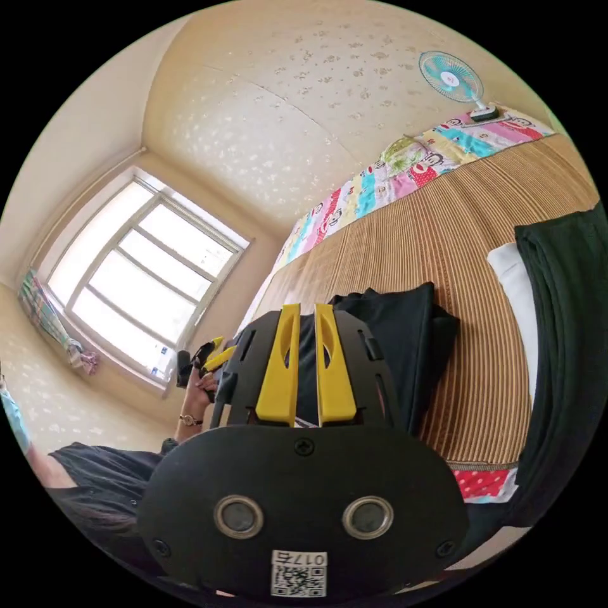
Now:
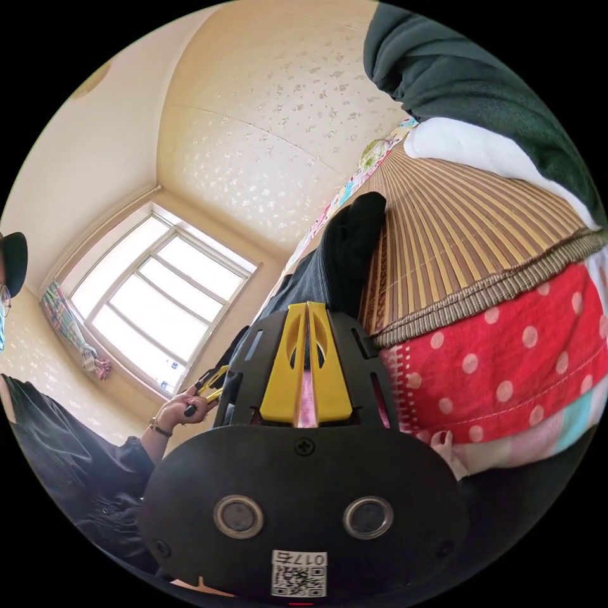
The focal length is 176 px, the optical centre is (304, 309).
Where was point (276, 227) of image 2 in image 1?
[274, 201]
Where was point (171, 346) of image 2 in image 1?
[159, 329]
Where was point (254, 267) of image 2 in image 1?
[246, 242]
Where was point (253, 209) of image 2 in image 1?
[250, 179]
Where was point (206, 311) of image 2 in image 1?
[193, 289]
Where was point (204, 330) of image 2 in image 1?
[192, 310]
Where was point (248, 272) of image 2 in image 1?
[240, 246]
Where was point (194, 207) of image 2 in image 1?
[182, 171]
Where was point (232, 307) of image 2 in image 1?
[222, 286]
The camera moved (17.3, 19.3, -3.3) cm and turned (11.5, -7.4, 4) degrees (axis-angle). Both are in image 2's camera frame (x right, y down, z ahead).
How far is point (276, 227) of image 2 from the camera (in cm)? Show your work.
Same point in image 1: (274, 201)
Lens distortion: too large to triangulate
Estimated depth ≈ 191.5 cm
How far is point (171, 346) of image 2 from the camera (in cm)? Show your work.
Same point in image 1: (159, 329)
Lens distortion: too large to triangulate
Estimated depth ≈ 151.6 cm
